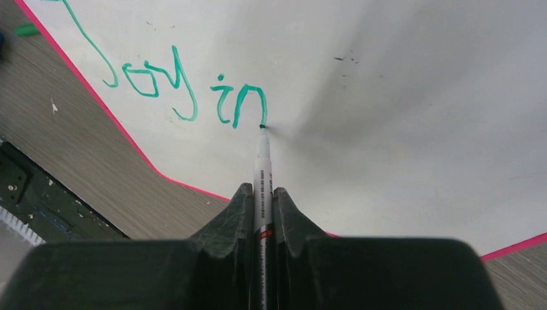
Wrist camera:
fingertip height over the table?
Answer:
Around 189 millimetres
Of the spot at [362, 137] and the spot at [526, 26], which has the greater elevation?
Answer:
The spot at [526, 26]
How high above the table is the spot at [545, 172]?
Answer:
Around 170 millimetres
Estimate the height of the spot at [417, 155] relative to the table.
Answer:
Around 156 millimetres
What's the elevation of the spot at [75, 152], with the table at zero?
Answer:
Around 0 millimetres
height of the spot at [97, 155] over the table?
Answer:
Around 0 millimetres
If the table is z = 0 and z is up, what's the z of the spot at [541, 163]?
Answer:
Around 172 millimetres
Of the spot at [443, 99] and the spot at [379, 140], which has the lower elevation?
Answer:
The spot at [379, 140]
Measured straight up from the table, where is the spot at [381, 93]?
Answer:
Around 182 millimetres
